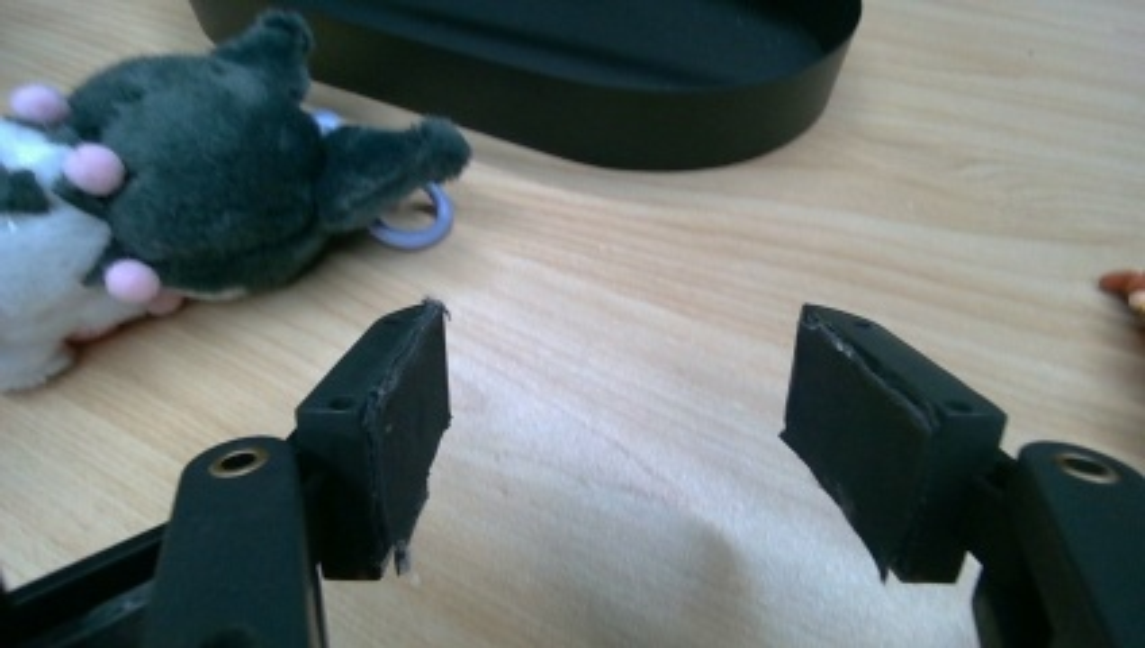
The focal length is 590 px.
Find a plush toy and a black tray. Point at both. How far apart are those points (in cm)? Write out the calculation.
Plush toy: at (184, 171), depth ~ 13.0 cm
Black tray: at (598, 63), depth ~ 23.6 cm
Gap across the image ~ 12.0 cm
Depth gap = 23.6 - 13.0 = 10.6 cm
Distance = sqrt(gap across the image**2 + depth gap**2) = sqrt(12.0**2 + 10.6**2) = 16.0 cm
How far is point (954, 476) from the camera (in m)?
0.068
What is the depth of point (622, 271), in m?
0.168
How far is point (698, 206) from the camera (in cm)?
18.5
